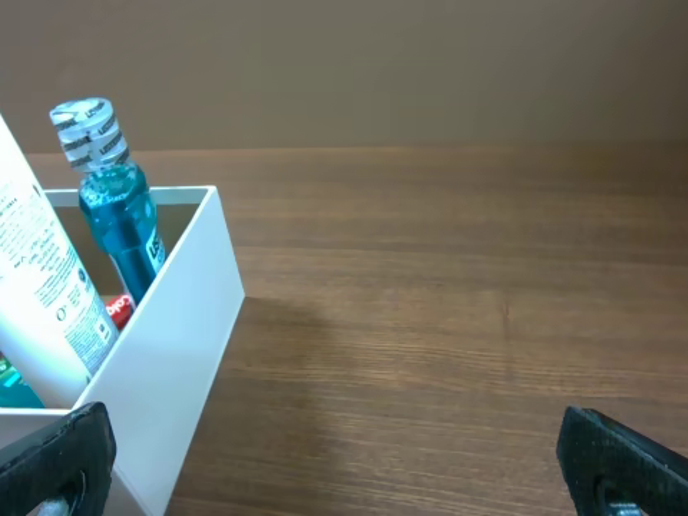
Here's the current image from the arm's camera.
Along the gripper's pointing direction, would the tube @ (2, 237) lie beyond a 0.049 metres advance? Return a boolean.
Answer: true
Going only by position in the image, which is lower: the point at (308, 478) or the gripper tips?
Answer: the point at (308, 478)
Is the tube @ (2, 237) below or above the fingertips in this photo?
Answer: above
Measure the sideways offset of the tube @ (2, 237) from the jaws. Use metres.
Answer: left 0.144 metres
